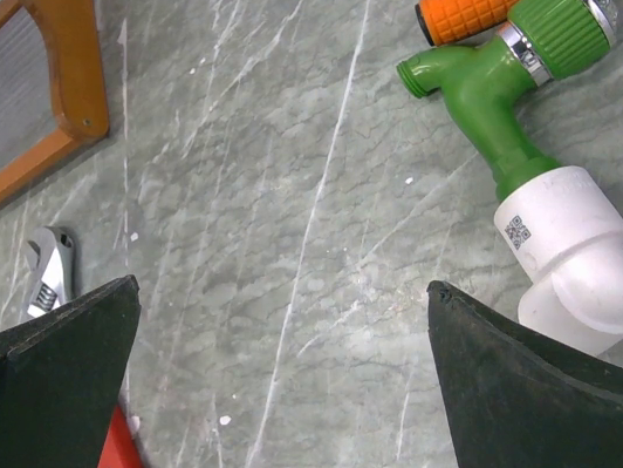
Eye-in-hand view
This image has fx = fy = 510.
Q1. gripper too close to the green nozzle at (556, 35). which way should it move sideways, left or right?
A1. left

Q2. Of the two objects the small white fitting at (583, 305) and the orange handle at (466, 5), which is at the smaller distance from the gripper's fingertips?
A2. small white fitting

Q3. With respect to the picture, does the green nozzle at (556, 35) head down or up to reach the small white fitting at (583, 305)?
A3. down

